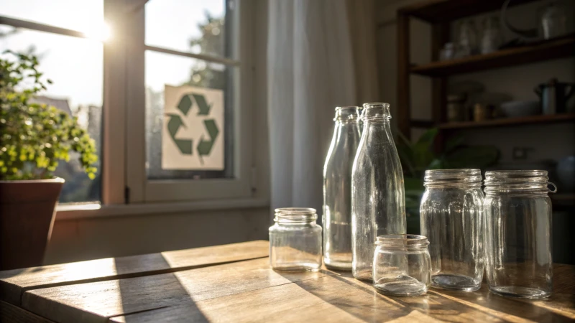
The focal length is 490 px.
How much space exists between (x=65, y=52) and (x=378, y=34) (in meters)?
1.77

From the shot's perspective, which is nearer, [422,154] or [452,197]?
[452,197]

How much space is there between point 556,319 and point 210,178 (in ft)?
5.98

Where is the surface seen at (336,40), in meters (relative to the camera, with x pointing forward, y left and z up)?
(2.22, -0.22, 0.55)

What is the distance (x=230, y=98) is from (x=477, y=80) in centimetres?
137

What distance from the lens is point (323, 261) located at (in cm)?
104

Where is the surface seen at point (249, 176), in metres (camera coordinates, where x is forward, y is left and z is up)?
(2.41, 0.19, -0.07)

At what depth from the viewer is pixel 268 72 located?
2.23 metres

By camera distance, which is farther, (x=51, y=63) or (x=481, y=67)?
(x=481, y=67)

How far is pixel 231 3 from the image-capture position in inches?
95.9

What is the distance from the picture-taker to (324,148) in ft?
6.93

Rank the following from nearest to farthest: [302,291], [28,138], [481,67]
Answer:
1. [302,291]
2. [28,138]
3. [481,67]

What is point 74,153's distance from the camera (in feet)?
6.11

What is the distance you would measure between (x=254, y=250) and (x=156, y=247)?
89 centimetres

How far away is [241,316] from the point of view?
23.8 inches

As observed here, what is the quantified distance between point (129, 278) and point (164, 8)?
1573 millimetres

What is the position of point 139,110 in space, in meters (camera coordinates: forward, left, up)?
(1.97, 0.60, 0.21)

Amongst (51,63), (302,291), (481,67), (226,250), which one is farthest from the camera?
(481,67)

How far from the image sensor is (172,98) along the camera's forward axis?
84.3 inches

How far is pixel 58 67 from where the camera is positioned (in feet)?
5.92

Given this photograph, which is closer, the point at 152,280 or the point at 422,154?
the point at 152,280

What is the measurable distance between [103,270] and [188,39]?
4.92 feet

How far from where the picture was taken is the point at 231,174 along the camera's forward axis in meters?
2.38
